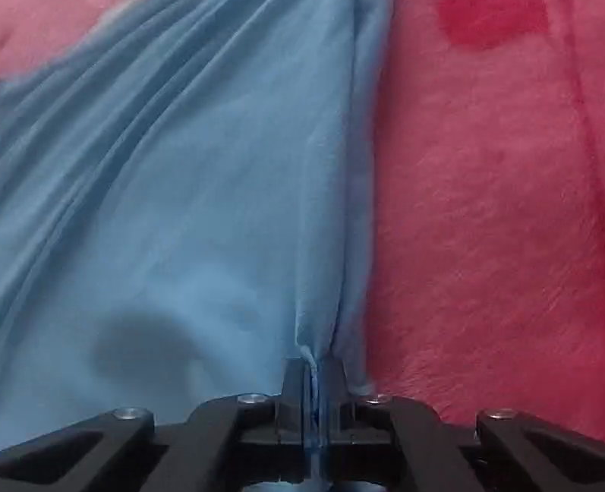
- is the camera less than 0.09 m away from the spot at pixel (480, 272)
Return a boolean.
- false
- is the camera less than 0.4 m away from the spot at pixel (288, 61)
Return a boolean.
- true
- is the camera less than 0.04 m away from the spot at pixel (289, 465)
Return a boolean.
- false
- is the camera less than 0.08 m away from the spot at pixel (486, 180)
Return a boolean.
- false
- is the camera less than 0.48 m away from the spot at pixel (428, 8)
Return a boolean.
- true
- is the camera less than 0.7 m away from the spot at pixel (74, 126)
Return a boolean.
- true
